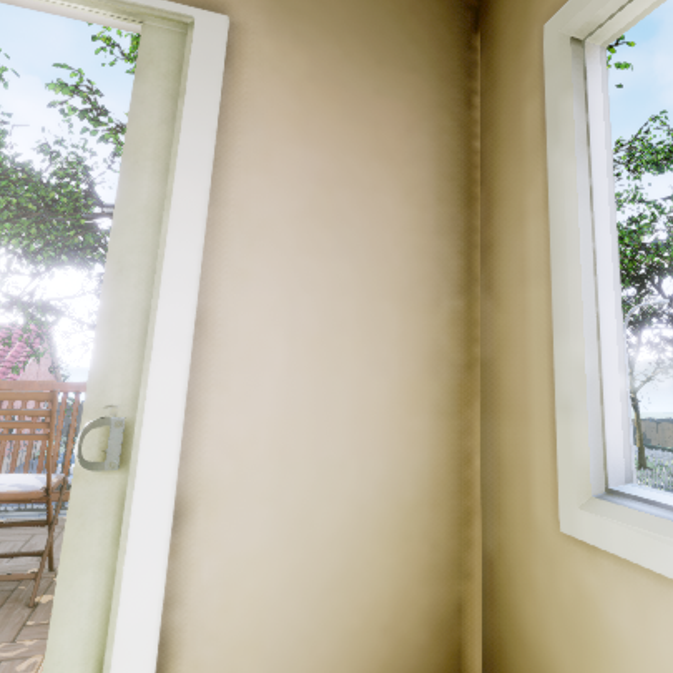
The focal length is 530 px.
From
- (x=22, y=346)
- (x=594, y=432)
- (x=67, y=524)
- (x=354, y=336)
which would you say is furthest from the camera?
(x=22, y=346)

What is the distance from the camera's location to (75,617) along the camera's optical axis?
4.68 ft

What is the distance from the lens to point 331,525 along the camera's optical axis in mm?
1597

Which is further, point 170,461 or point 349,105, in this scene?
point 349,105

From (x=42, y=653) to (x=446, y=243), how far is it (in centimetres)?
214

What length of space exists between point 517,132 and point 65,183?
13181 mm

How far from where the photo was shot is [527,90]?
1520 millimetres

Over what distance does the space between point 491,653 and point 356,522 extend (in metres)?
0.54

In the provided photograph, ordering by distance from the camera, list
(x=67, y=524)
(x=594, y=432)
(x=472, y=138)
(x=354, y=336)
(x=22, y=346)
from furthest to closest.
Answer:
(x=22, y=346) → (x=472, y=138) → (x=354, y=336) → (x=67, y=524) → (x=594, y=432)

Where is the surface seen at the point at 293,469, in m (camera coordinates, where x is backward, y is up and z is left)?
(-1.58, -0.36, 0.11)

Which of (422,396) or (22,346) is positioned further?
(22,346)

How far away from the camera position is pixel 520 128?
1551 mm

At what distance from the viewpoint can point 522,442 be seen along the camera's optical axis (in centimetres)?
151

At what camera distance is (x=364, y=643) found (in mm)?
1604

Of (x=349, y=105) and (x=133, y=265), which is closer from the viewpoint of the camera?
(x=133, y=265)

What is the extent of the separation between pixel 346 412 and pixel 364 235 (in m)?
0.55

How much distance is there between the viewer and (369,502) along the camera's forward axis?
1628 millimetres

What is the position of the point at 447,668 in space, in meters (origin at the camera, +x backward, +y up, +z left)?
(-1.66, -0.94, -0.33)

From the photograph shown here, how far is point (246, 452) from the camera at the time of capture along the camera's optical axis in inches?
61.0

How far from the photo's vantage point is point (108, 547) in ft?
4.76

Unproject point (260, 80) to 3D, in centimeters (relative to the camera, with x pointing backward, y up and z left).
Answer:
(-161, 81, 24)

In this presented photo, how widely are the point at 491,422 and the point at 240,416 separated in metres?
0.76

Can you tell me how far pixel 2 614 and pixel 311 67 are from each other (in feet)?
8.66
